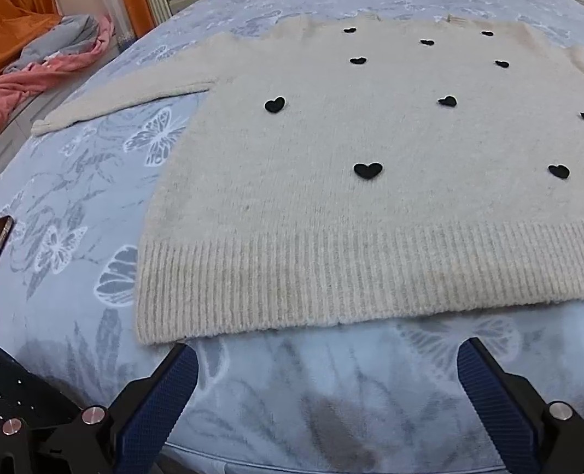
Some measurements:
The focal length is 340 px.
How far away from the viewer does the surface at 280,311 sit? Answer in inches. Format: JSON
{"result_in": 7.0}

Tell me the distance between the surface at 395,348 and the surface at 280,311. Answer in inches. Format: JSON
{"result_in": 2.5}

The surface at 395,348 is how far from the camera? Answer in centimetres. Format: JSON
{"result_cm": 16.2}

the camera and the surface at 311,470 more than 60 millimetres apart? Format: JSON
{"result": true}

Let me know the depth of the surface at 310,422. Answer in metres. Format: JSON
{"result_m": 0.150}

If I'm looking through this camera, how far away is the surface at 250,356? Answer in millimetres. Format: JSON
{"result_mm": 175}

